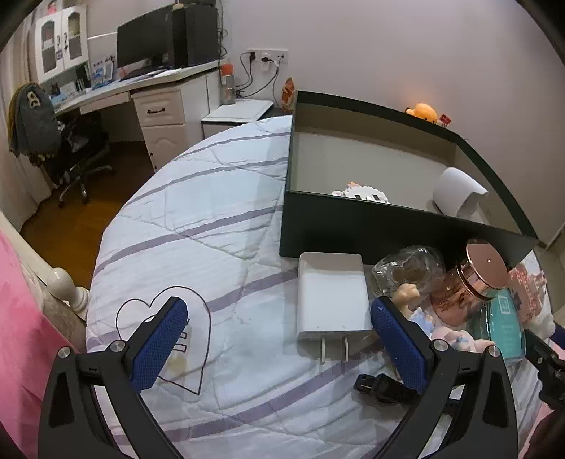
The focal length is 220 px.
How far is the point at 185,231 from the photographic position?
156mm

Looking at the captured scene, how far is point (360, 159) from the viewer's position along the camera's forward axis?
9.80 inches

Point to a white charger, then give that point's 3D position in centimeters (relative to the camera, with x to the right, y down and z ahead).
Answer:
(331, 296), at (2.6, 3.5, 11.2)

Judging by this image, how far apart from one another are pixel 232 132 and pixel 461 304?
31.1 centimetres

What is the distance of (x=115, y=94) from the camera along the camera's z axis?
742 mm

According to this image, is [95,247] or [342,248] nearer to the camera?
[342,248]

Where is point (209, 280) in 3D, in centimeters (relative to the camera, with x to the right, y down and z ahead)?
(-4.6, 3.2, 13.2)

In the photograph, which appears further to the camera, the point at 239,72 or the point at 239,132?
the point at 239,72

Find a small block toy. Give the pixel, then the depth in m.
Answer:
(361, 193), 0.160 m

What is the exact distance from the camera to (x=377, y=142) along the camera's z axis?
0.949ft

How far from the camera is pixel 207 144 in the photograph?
0.252 meters

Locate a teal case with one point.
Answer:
[505,321]

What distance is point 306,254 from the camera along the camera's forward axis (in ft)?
0.430

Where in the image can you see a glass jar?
(408, 267)

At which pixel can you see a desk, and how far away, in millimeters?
(156, 94), 759 millimeters

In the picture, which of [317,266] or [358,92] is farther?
[358,92]

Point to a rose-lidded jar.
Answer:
[486,266]

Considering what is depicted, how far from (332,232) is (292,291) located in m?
0.044

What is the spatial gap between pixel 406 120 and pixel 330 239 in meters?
0.269

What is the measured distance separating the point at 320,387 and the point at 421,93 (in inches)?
58.53

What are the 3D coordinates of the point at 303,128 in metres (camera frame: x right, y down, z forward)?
(0.031, -0.142, 0.289)

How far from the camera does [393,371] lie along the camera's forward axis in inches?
3.89

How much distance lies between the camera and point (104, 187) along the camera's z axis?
126.0 centimetres
